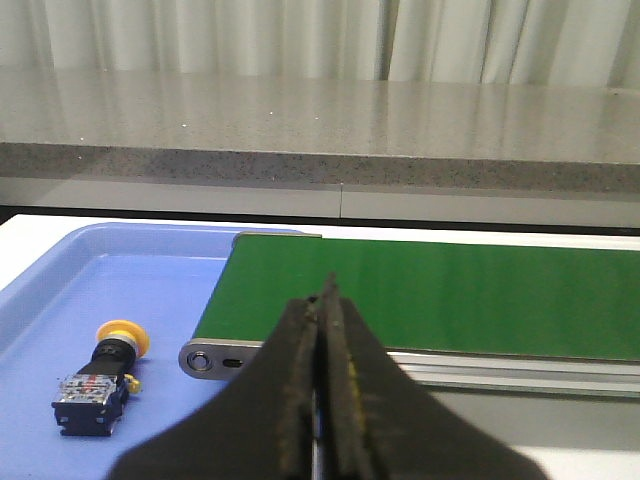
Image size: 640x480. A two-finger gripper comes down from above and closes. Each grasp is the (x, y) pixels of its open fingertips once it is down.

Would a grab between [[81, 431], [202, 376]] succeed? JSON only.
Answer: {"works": false, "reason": "finger_hits_object"}

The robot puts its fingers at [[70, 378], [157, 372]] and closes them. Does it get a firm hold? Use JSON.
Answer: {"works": true}

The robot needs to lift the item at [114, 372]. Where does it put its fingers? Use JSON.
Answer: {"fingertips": [[75, 368], [162, 396]]}

